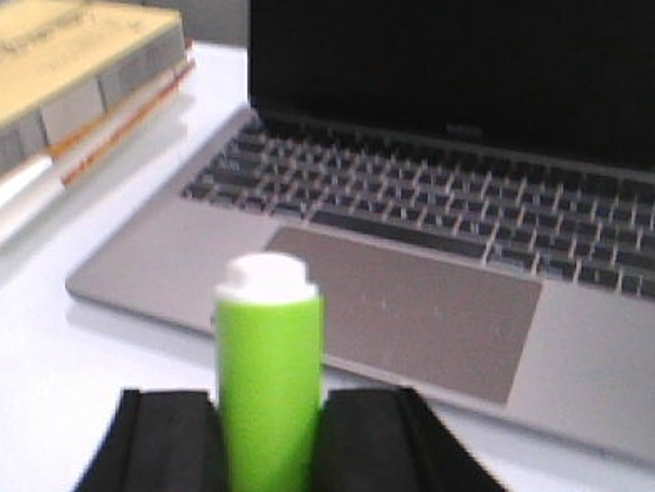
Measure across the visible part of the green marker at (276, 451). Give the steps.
Real size ≈ 1.1 cm
Opposite edges: (225, 452), (312, 451)
Size in pixels = √((312 − 225)² + (452 − 451)²) = 87 px
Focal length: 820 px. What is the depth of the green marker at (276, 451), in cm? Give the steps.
Distance = focal length × real size ÷ size in pixels = 820 × 1.1 ÷ 87 = 10.4 cm
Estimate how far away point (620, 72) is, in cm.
44.9
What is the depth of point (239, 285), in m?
0.10
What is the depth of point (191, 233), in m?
0.44
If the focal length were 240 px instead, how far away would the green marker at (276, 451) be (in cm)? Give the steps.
Distance = focal length × real size ÷ size in pixels = 240 × 1.1 ÷ 87 = 3.0 cm
